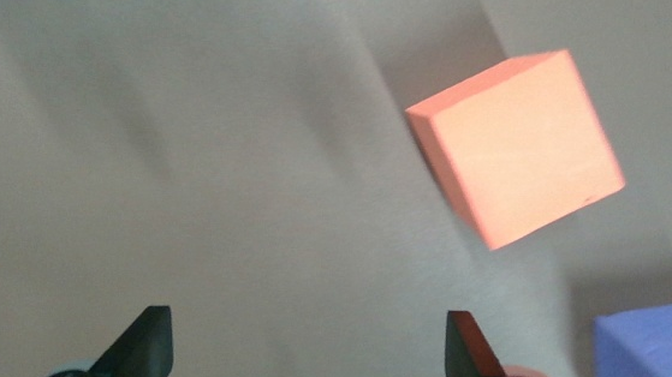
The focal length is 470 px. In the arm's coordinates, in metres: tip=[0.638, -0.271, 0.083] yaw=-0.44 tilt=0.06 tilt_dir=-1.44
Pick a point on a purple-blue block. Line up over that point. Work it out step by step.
Purple-blue block: pixel (656, 355)
Where the gripper would land: (314, 250)
Gap right in the image ≈ 0.162 m
Gap up in the image ≈ -0.043 m
Image right, in the arm's axes = (cos(yaw), sin(yaw)) = (cos(-0.44), sin(-0.44)) = (0.905, -0.426)
Image up, in the arm's axes = (-sin(yaw), cos(yaw)) = (0.426, 0.905)
Move = gap right × image right + gap up × image up = 0.162 × (0.905, -0.426) + (-0.043) × (0.426, 0.905) = (0.128, -0.108) m
Target = tip + move = (0.638, -0.271) + (0.128, -0.108) = (0.766, -0.379) m
Distance to move = √(0.128² + (-0.108)²) = 0.167 m
Lined up already (within 0.02 m)? 0.167 ≥ 0.02, so no
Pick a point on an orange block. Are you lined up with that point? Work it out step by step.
Orange block: pixel (512, 139)
Where the gripper would land: (314, 250)
Gap right in the image ≈ 0.084 m
Gap up in the image ≈ 0.063 m
Image right, in the arm's axes = (cos(yaw), sin(yaw)) = (cos(-0.44), sin(-0.44)) = (0.905, -0.426)
Image up, in the arm's axes = (-sin(yaw), cos(yaw)) = (0.426, 0.905)
Move = gap right × image right + gap up × image up = 0.084 × (0.905, -0.426) + 0.063 × (0.426, 0.905) = (0.103, 0.021) m
Target = tip + move = (0.638, -0.271) + (0.103, 0.021) = (0.741, -0.250) m
Distance to move = √(0.103² + 0.021²) = 0.105 m
Lined up (within 0.02 m)? 0.105 ≥ 0.02, so no
